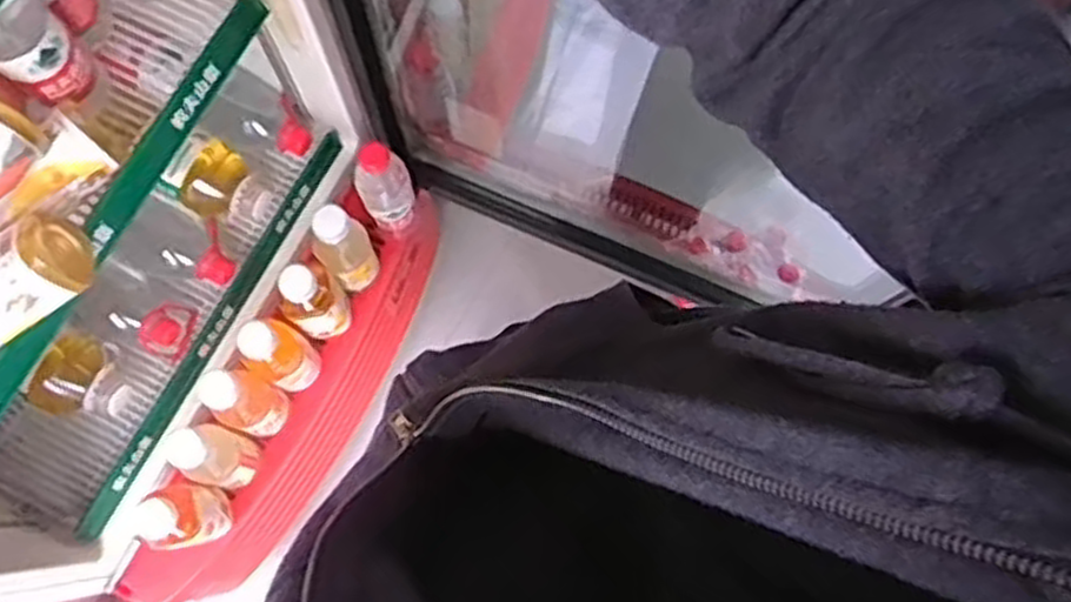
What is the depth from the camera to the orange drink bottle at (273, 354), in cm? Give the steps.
Edges: (240, 329), (318, 376)
True span across the line of sight ≈ 10.3 cm
Span in the image = √((318 - 240)² + (376 - 329)²) = 91 px
Focal length ≈ 890 px
Depth = focal length · true span / span in the image = 890 · 10.3 / 91 = 100.7 cm
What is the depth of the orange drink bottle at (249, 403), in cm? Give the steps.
Edges: (199, 380), (285, 423)
True span across the line of sight ≈ 10.7 cm
Span in the image = √((285 - 199)² + (423 - 380)²) = 96 px
Depth = focal length · true span / span in the image = 890 · 10.7 / 96 = 99.2 cm
